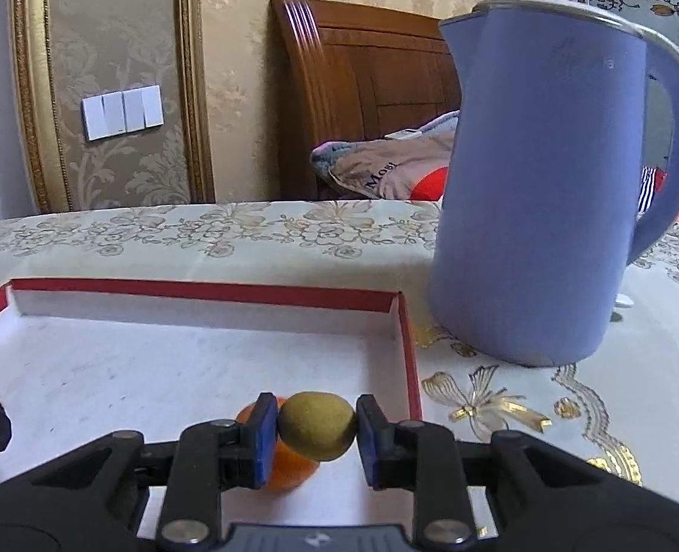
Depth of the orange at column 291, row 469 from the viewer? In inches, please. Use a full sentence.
The distance between the camera and the orange at column 291, row 469 comes out to 7.2in.
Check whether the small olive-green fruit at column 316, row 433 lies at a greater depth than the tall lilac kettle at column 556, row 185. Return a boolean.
false
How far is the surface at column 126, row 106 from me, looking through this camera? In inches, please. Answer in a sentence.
The camera sees the surface at column 126, row 106 at a depth of 32.3in.
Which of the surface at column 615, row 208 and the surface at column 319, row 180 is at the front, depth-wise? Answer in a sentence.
Between the surface at column 615, row 208 and the surface at column 319, row 180, the one closer to the camera is the surface at column 615, row 208.
